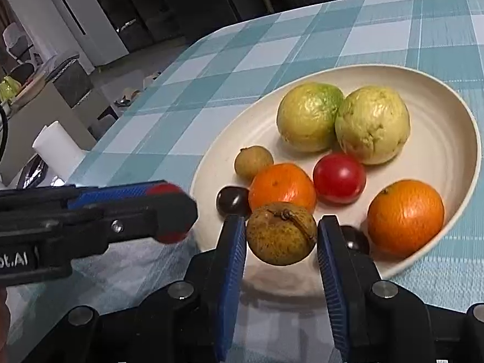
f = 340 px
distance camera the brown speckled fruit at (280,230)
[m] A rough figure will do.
The depth of the brown speckled fruit at (280,230) is 0.12 meters.

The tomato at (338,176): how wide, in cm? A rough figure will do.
Edge to edge, the tomato at (338,176) spans 3 centimeters.

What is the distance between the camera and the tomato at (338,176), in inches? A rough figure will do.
The estimated depth of the tomato at (338,176) from the camera is 8 inches.

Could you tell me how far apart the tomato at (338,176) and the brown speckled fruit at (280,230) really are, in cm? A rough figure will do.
The brown speckled fruit at (280,230) lies at a distance from the tomato at (338,176) of about 9 centimeters.

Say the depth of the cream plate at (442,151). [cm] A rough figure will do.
Measured from the camera, the cream plate at (442,151) is 21 centimeters away.

